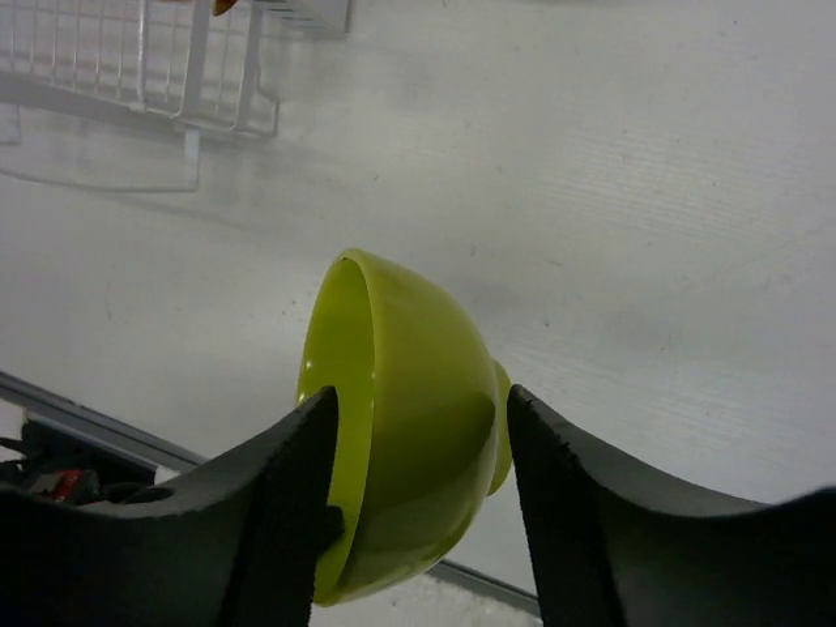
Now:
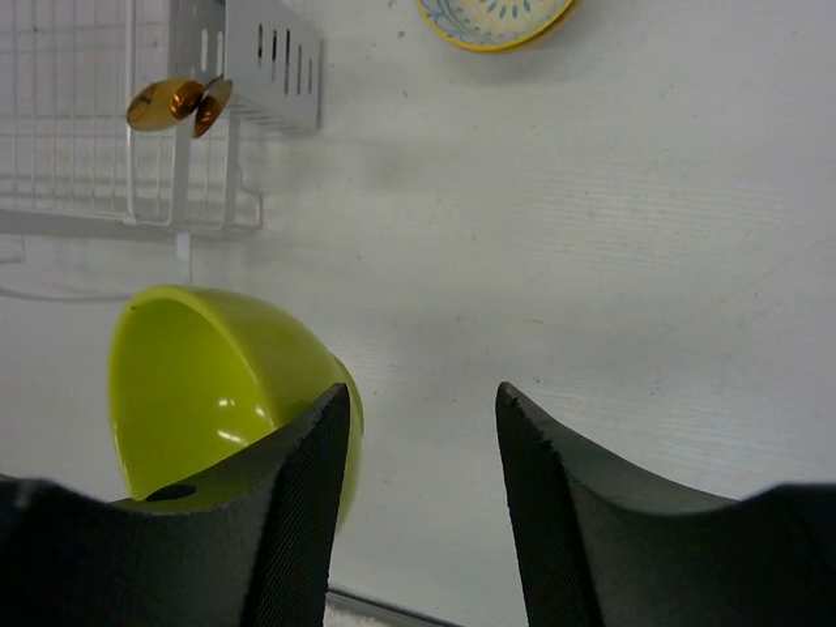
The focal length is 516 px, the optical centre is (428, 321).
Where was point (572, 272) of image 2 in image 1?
[598, 215]
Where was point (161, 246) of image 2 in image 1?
[168, 146]
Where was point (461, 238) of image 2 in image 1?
[486, 167]
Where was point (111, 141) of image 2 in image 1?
[120, 25]
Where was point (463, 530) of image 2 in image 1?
hidden
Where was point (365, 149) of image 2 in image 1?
[394, 61]
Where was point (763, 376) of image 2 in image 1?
[778, 342]
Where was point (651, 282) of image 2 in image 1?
[678, 234]
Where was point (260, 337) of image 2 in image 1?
moved
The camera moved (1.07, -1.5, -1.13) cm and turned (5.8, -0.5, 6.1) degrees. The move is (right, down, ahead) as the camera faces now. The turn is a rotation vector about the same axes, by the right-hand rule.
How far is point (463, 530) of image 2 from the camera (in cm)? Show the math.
Match in image 1: hidden, so can't triangulate
Depth ≈ 43.6 cm
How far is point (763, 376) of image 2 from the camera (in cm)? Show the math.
Match in image 1: (778, 342)
Lens distortion: small
With the camera's turn undone = (778, 342) rotated by (-5.8, 0.5, -6.1) degrees = (790, 357)
Disparity in x = 790 - 763 = 27 px
Pixels from centre = 790 - 428 = 362 px
Depth = (focal length × move right - pixels from centre × move ahead) / disparity = (516 × 1.07 - 362 × (-1.13)) / 27 = (552.12 - (-409.06)) / 27 = 961.18 / 27 = 35.6 cm
